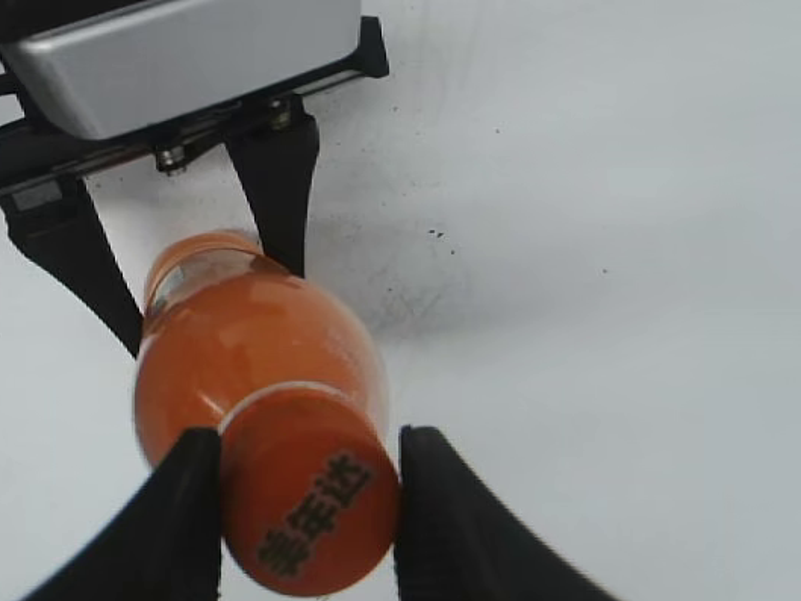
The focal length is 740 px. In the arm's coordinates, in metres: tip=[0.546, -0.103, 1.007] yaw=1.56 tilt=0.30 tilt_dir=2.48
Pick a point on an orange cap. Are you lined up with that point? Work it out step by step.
Orange cap: at (309, 507)
Going straight down, the gripper lands at: (313, 491)
Gap right in the picture ≈ -0.004 m
Gap up in the picture ≈ 0.003 m
Picture right, in the arm's axes = (cos(yaw), sin(yaw)) = (cos(1.56), sin(1.56)) = (0.011, 1.000)
Picture up, in the arm's axes = (-sin(yaw), cos(yaw)) = (-1.000, 0.011)
Move = gap right × picture right + gap up × picture up = -0.004 × (0.011, 1.000) + 0.003 × (-1.000, 0.011) = (-0.003, -0.004) m
Goal = tip + move = (0.546, -0.103) + (-0.003, -0.004) = (0.543, -0.107) m
Length of the move = √((-0.003)² + (-0.004)²) = 0.005 m
Lined up (within 0.02 m)? 0.005 < 0.02, so yes
